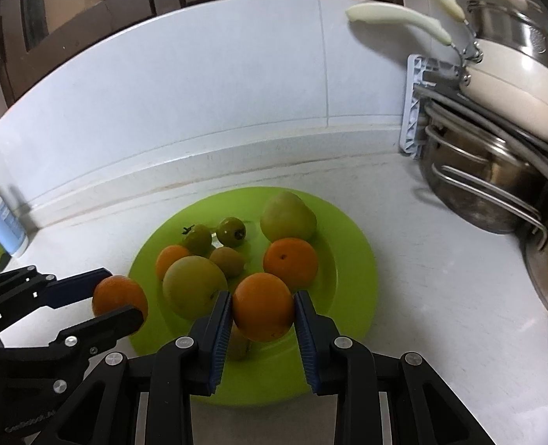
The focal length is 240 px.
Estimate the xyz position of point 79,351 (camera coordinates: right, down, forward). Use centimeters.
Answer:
(-9.0, 5.9, 7.2)

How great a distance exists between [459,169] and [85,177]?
521 millimetres

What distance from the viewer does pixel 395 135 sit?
33.1 cm

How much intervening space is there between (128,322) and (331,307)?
138 millimetres

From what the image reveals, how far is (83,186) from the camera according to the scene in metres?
0.305

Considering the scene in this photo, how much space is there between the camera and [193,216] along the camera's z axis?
252 millimetres

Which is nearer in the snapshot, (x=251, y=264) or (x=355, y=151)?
(x=251, y=264)

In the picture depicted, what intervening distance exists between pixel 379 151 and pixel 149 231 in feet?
1.162

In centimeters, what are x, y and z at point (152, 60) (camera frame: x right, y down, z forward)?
(-14.8, -20.6, 22.3)

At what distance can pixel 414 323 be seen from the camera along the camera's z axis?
0.514ft

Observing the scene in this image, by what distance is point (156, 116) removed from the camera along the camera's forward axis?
27.5 cm

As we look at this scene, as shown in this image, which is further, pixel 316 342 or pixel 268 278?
pixel 268 278

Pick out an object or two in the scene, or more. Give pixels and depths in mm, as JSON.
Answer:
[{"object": "smaller smooth orange", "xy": [262, 307], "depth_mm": 105}]

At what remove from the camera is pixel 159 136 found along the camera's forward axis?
0.295m

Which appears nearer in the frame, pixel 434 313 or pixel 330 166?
pixel 434 313

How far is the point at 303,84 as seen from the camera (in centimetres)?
28.1

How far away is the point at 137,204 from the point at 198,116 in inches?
6.15

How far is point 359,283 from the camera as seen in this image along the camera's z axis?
0.569 feet
